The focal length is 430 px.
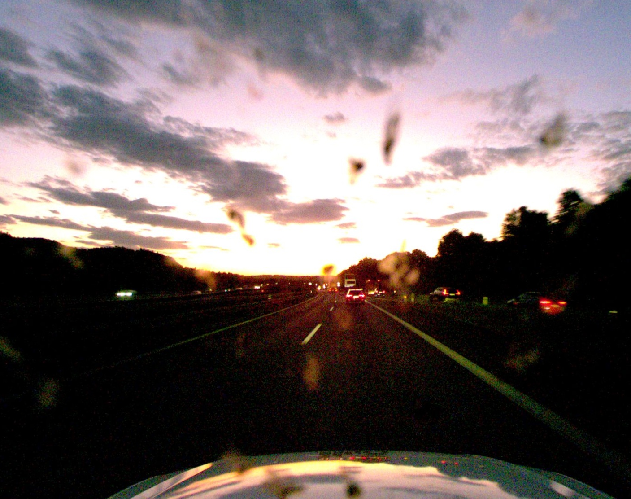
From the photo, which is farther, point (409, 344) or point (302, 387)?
point (409, 344)

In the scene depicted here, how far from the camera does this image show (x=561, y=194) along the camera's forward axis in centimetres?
4245

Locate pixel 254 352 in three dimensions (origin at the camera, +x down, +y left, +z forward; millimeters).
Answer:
(2465, 1484, 10529)

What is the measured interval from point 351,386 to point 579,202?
43211 mm

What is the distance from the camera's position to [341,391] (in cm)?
632

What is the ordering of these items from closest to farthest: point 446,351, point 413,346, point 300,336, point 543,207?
point 446,351, point 413,346, point 300,336, point 543,207

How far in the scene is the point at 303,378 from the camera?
7.25m

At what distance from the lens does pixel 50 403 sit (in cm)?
617

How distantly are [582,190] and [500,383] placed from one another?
42.6 m

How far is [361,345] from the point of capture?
1151 cm

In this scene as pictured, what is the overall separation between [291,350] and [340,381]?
3.88 metres

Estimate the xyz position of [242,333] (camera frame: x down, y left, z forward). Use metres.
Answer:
(2.96, 2.60, 15.61)

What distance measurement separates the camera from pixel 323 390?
20.9 ft

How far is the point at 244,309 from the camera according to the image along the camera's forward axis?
26418mm

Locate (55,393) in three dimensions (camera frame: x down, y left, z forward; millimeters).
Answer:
(2165, 3942, 6769)

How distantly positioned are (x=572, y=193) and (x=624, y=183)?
6.68 m

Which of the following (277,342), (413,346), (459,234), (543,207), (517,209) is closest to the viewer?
(413,346)

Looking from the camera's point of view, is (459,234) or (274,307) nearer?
(274,307)

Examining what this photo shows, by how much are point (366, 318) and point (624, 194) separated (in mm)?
29093

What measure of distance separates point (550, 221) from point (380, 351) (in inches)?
1727

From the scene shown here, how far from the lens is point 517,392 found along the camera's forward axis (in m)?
5.85

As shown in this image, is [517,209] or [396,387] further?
[517,209]

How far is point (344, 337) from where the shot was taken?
13563 millimetres
